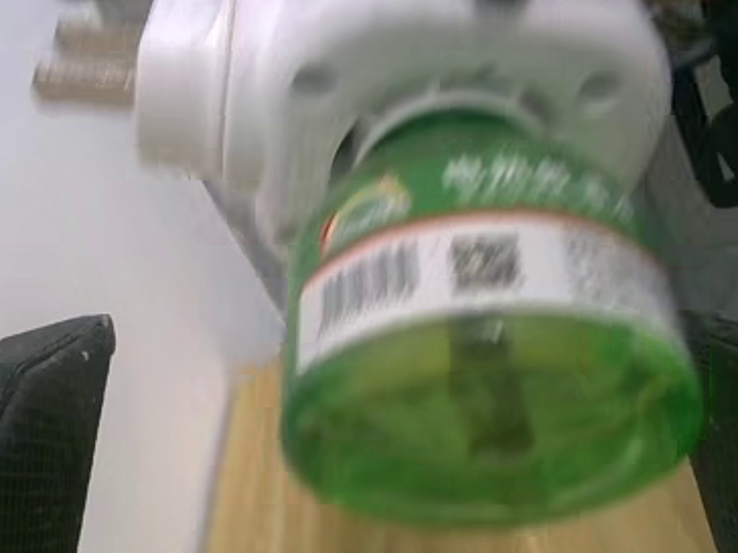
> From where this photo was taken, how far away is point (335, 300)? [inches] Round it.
Estimated at 3 inches.
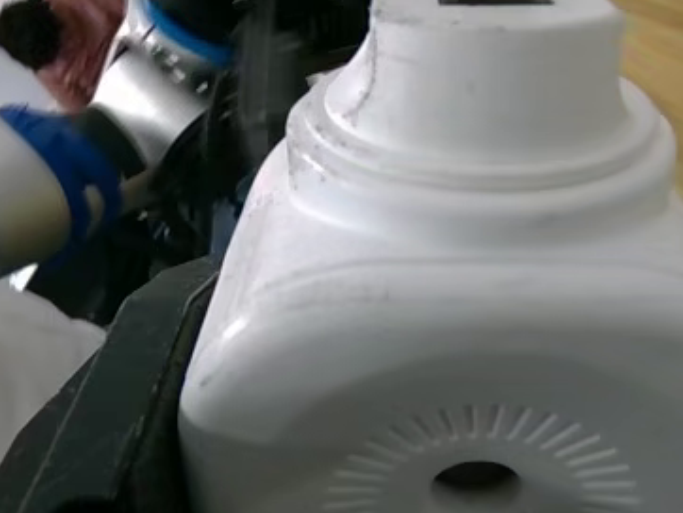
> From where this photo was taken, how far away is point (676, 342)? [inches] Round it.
Estimated at 2 inches.
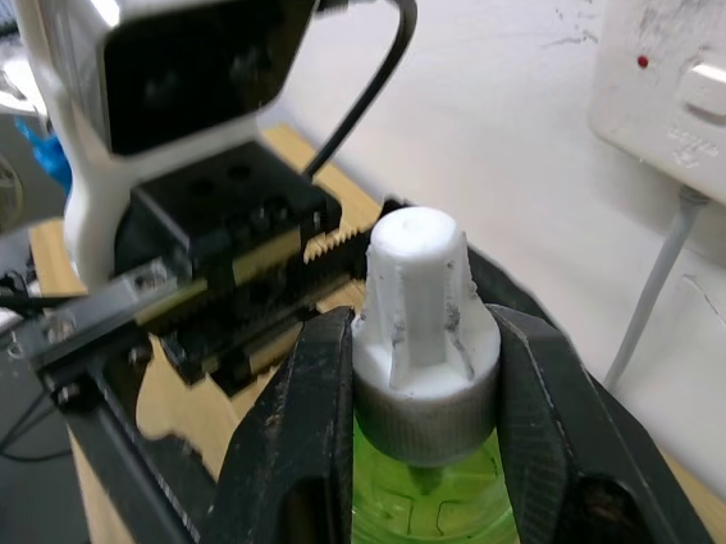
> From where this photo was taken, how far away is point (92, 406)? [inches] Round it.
Estimated at 4 inches.
